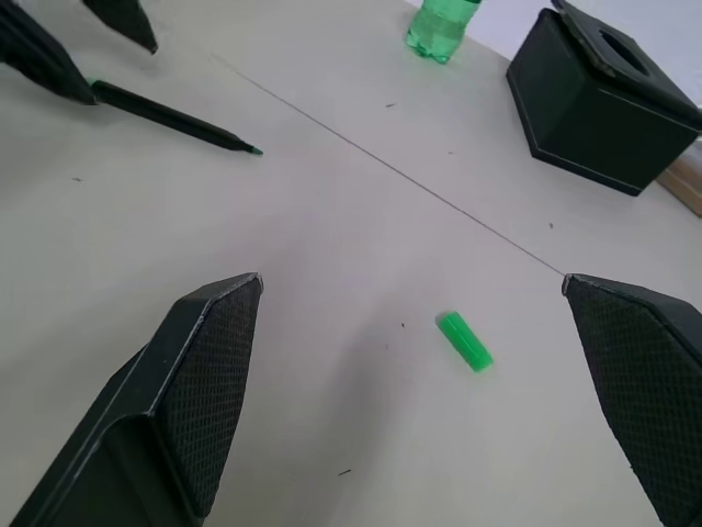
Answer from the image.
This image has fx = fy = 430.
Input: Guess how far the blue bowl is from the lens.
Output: blue bowl not found
Input: pixel <629, 392> vs the bottle, which is further away
Output: the bottle
Input: Which is nearest the camera out of pixel <149, 113> and the tissue box?
Output: pixel <149, 113>
Input: What's the camera depth reading for pixel <446, 374>?
Output: 21.4 cm
Input: Guess how far pixel <423, 178> is from the lens.
Output: 33.2 cm
Input: At which pixel can you see the cap, and how far away, in centimeters?
Output: <463, 342>, 21.6 cm
